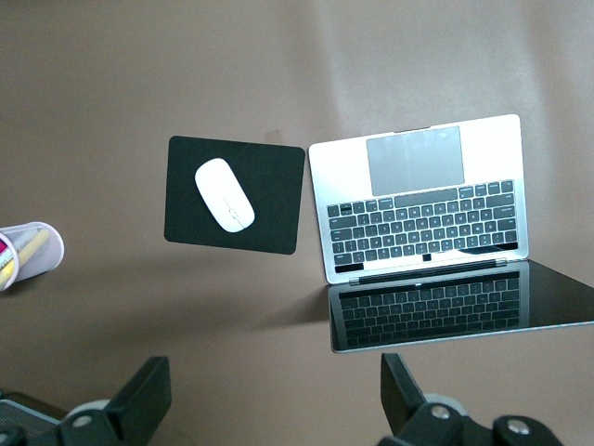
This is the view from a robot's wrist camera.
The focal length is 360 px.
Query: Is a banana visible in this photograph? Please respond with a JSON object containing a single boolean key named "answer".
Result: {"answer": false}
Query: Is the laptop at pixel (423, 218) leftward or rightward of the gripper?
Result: Right.
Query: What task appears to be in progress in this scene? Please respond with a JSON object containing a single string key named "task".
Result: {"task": "arranging or tidying items on a desk"}
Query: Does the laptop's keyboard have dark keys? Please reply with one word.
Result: Yes
